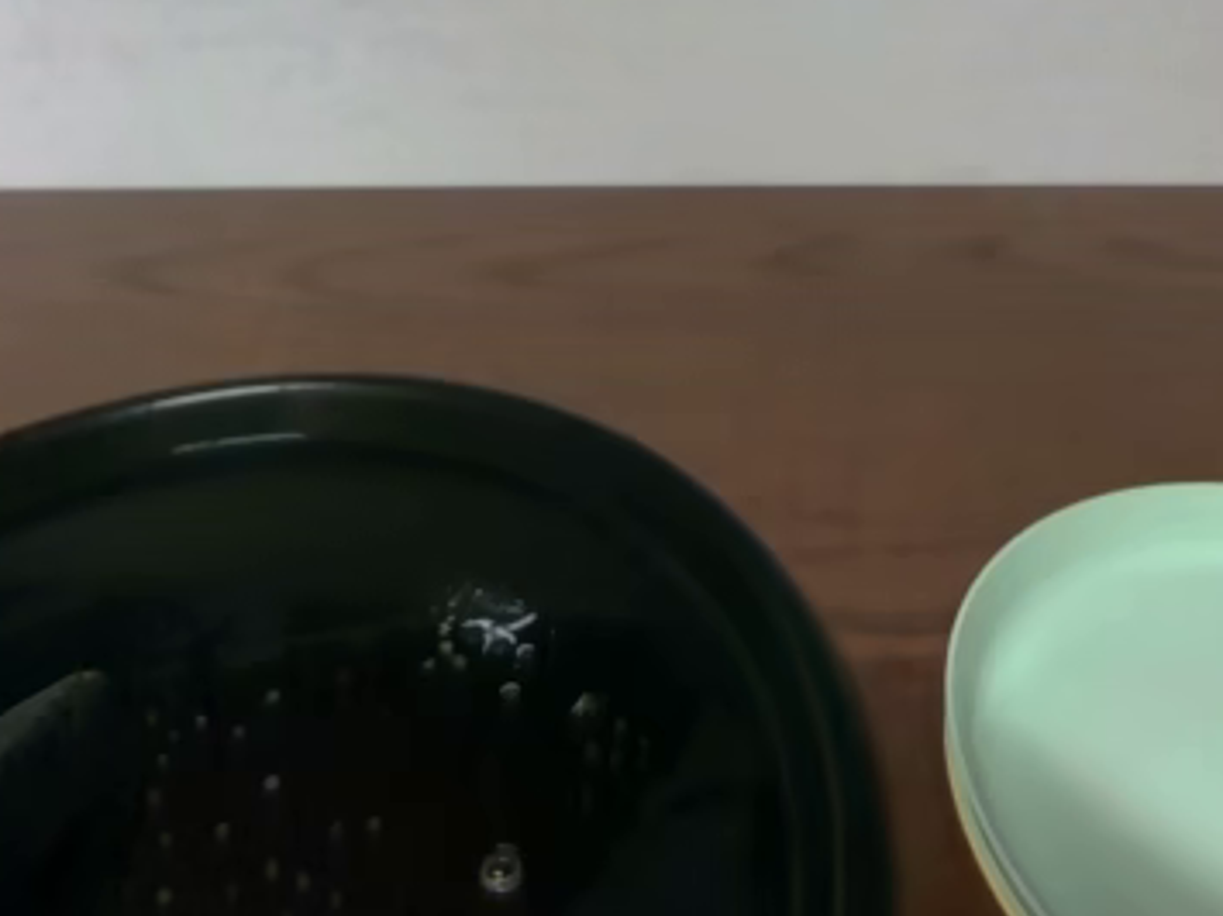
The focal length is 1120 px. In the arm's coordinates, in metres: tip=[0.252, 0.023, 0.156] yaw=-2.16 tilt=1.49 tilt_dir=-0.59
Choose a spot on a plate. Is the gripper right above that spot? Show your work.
Plate: pixel (1121, 607)
Going straight down, the gripper lands: below the image
Gap right in the image ≈ 0.125 m
Gap up in the image ≈ 0.173 m
Image right, in the arm's axes = (cos(yaw), sin(yaw)) = (cos(-2.16), sin(-2.16)) = (-0.556, -0.831)
Image up, in the arm's axes = (-sin(yaw), cos(yaw)) = (0.831, -0.556)
Move = gap right × image right + gap up × image up = 0.125 × (-0.556, -0.831) + 0.173 × (0.831, -0.556) = (0.074, -0.200) m
Goal = tip + move = (0.252, 0.023) + (0.074, -0.200) = (0.326, -0.177) m
Distance to move = √(0.074² + (-0.200)²) = 0.213 m
Lined up (within 0.02 m)? 0.213 ≥ 0.02, so no
